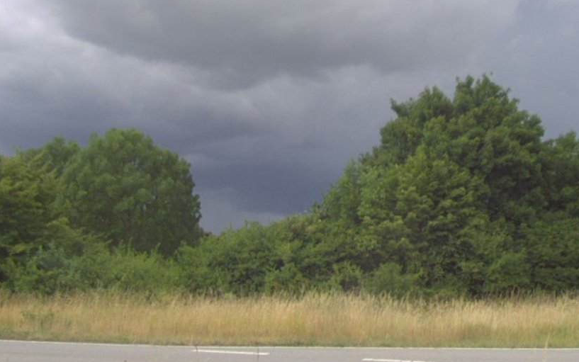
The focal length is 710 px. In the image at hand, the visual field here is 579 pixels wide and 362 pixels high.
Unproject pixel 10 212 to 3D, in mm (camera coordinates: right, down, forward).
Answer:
(-10278, 1126, 25991)

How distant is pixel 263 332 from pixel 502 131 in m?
17.5

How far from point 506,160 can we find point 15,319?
19.6m

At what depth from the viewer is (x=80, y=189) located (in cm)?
3238

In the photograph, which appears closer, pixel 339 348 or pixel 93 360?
pixel 93 360

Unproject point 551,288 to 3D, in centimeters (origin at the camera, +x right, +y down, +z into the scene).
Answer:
(1006, 402, 2704)

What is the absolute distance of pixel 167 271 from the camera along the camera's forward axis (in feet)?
93.4

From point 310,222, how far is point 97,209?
9659 mm

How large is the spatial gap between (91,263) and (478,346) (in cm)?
1742

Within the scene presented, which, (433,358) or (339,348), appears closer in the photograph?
(433,358)

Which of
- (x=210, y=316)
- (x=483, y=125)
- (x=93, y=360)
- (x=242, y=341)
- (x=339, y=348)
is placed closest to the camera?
(x=93, y=360)

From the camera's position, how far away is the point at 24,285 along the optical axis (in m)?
23.9

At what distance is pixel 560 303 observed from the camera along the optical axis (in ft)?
72.0

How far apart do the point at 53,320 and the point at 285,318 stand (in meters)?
6.22

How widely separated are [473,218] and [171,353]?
1812 centimetres

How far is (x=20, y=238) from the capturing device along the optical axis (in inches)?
1058

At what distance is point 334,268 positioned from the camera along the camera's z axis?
87.1ft

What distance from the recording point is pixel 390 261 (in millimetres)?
26974

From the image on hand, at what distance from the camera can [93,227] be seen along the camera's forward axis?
31313 mm

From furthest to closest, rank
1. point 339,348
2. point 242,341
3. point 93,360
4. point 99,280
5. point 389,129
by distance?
point 389,129 > point 99,280 > point 242,341 > point 339,348 > point 93,360

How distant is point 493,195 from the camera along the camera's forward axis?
2941cm

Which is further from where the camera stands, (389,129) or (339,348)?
(389,129)

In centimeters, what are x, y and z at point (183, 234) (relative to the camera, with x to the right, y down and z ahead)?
(-508, 251, 3372)
